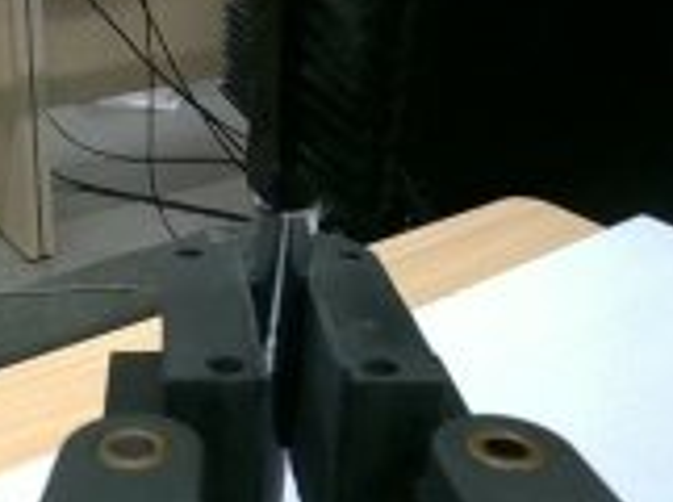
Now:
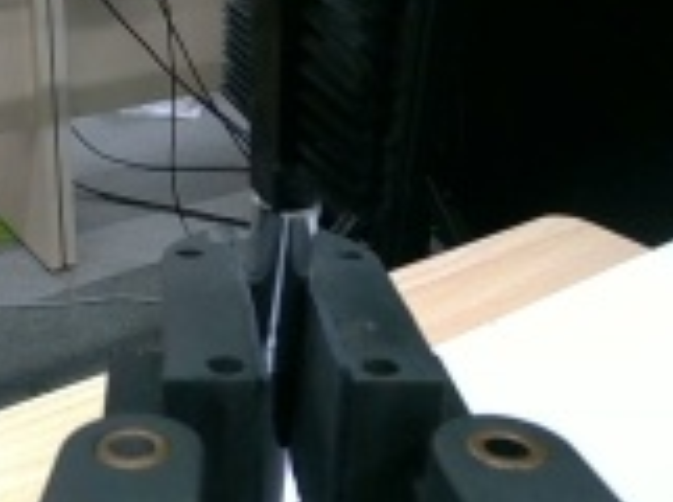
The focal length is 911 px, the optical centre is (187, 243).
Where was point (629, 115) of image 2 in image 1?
[596, 105]
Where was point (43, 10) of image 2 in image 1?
out of view
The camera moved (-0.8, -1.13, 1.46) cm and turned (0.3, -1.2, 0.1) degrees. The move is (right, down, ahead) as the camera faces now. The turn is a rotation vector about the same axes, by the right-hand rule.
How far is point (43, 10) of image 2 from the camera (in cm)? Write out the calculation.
Match in image 1: out of view, so can't triangulate
Estimated depth ≈ 160.8 cm
